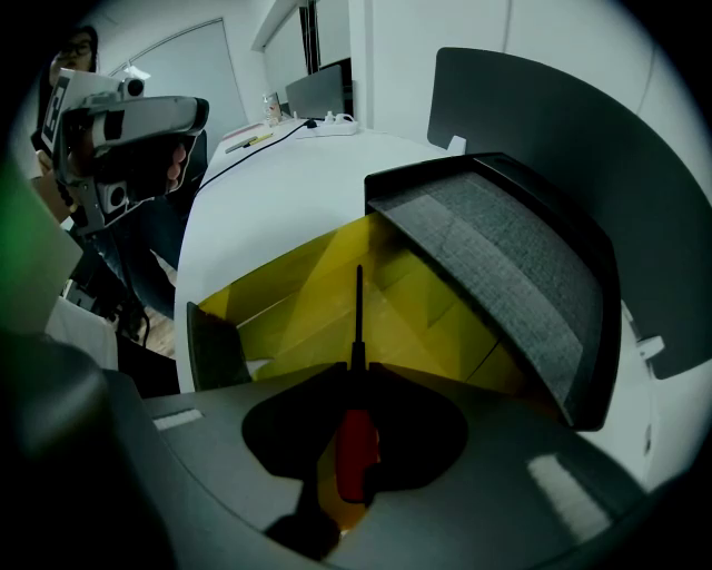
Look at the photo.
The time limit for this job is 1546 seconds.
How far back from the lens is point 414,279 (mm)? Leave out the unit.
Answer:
150
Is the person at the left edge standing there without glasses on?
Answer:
No, the person at the left appears to be wearing glasses.
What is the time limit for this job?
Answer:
The time limit is 1546 seconds.
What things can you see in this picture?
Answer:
I can see a screwdriver, a yellow box-like container, a dark panel with grey fabric, a power strip with a cable, pens, a handheld device and a person.
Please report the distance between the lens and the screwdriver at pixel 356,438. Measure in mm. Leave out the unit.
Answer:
77
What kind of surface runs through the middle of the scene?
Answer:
A white tabletop.
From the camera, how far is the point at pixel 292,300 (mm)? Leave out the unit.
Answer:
145
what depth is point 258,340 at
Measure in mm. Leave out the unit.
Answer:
127
